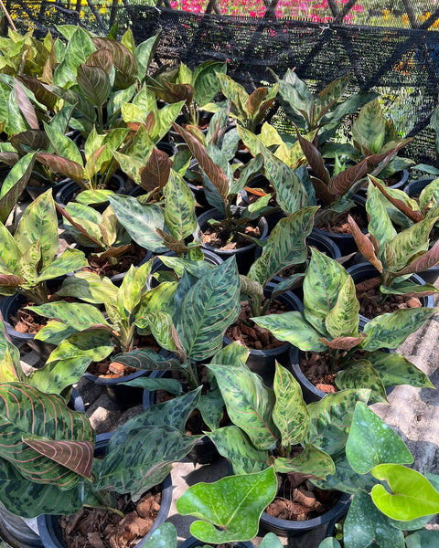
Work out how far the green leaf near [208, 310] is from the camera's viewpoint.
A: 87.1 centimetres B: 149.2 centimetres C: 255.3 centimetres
A
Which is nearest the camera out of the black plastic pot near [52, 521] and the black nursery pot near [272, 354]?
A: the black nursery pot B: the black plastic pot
B
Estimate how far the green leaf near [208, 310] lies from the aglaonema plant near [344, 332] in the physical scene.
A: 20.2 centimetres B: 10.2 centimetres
A
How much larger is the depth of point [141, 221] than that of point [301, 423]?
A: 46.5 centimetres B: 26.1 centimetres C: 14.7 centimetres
B
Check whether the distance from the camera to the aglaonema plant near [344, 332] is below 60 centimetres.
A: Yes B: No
B
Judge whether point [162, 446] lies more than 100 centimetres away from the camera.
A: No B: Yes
A
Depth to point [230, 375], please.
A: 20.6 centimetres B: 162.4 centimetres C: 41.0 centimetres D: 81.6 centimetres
D
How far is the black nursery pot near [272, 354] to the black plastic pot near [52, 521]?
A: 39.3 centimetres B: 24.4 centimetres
A
